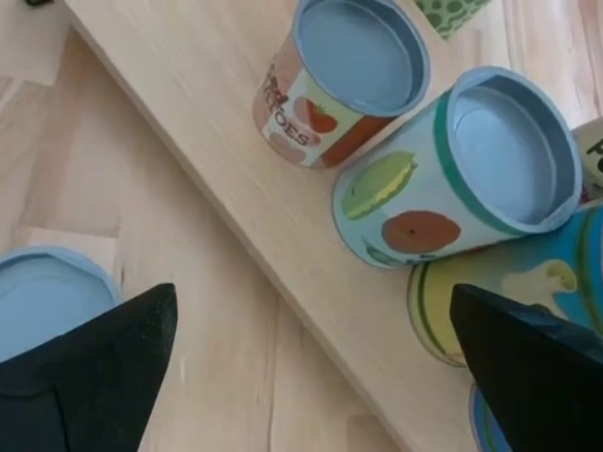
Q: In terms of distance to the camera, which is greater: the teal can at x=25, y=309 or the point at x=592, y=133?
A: point at x=592, y=133
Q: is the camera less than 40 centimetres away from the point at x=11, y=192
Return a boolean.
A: true
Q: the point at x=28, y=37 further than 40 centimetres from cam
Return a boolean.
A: false
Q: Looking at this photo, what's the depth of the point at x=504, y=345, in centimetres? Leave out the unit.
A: 9
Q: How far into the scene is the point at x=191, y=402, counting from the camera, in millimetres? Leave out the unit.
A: 201
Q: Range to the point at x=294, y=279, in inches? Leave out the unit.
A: 8
